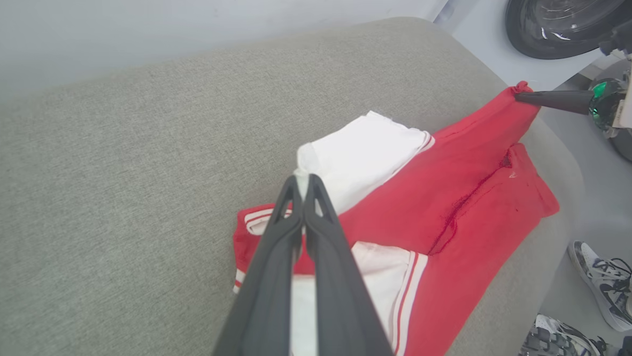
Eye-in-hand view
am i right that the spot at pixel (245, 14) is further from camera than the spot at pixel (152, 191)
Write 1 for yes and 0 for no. 1
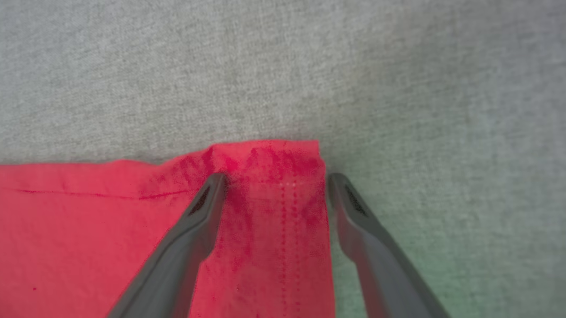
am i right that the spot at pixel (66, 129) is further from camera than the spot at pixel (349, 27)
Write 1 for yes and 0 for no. 1
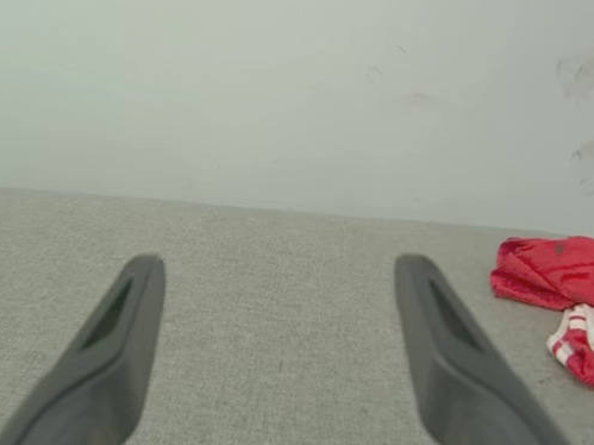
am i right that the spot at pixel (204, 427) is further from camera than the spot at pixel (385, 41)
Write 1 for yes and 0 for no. 0
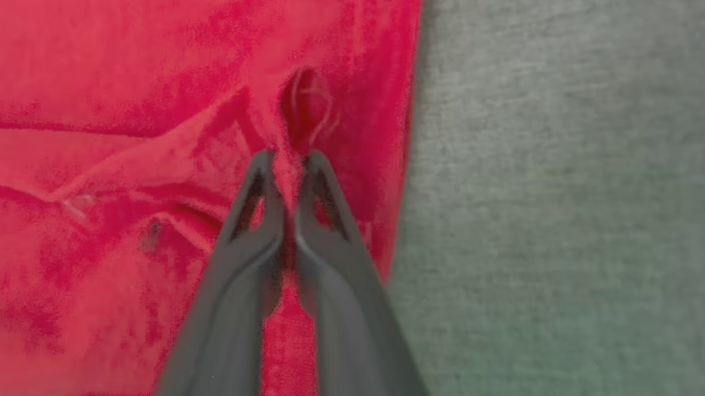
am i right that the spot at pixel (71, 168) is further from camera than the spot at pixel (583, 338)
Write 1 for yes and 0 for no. 1
